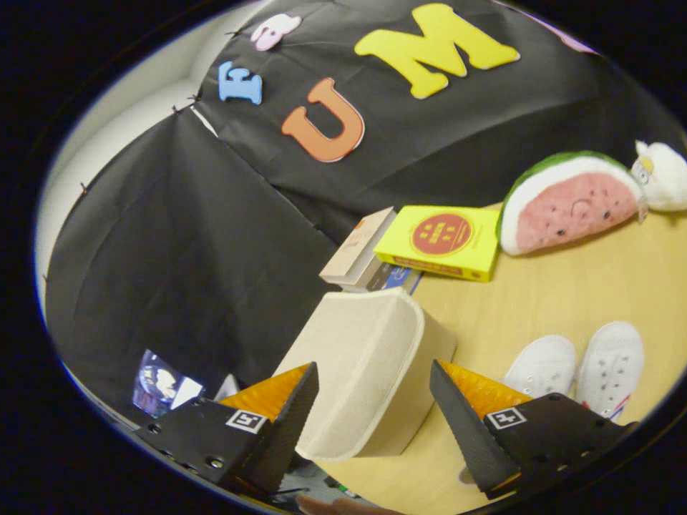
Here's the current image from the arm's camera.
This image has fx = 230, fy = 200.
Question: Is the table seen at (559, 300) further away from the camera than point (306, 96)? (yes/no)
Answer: no

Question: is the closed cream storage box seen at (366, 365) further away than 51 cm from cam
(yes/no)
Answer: no

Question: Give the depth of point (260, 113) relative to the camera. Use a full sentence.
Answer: The camera depth at point (260, 113) is 69.8 cm.

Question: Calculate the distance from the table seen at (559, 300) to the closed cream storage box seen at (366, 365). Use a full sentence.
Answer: Measured in 3D, the distance from the table seen at (559, 300) to the closed cream storage box seen at (366, 365) is 29.4 cm.

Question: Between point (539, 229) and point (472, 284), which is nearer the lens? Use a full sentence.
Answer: Of point (472, 284) and point (539, 229), the lower depth value goes to point (539, 229).

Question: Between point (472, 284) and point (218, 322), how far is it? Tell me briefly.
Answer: Straight-line distance, point (218, 322) to point (472, 284): 94.3 cm.

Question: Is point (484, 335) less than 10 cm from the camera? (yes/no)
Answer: no

